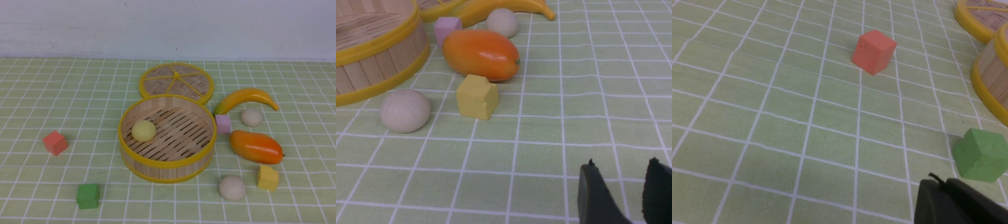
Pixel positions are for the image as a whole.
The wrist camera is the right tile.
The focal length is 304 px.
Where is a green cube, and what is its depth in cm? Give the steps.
Pixel: (982, 155)
Endpoints: (960, 175), (1003, 135)
Span in pixels = √((1003 - 960)² + (175 - 135)²) = 59 px
Physical span ≈ 5.5 cm
Depth = focal length × physical span / span in pixels = 304 × 5.5 / 59 = 28.3 cm
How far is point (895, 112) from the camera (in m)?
0.331
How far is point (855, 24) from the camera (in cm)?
45.5
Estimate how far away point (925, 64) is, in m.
0.422
